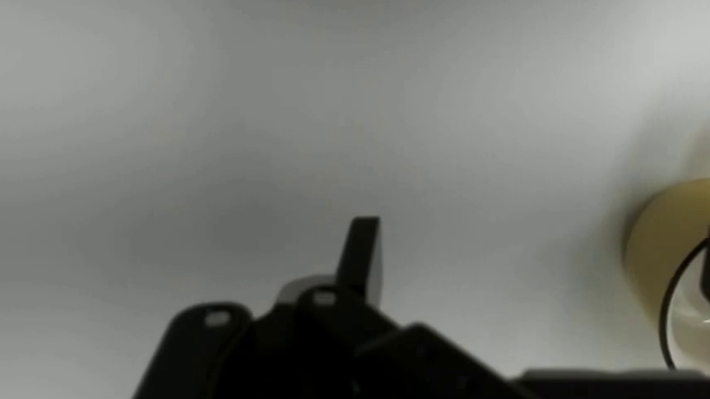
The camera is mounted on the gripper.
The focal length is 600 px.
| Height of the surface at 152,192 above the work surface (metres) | 0.000 |
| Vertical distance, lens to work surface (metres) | 0.323 |
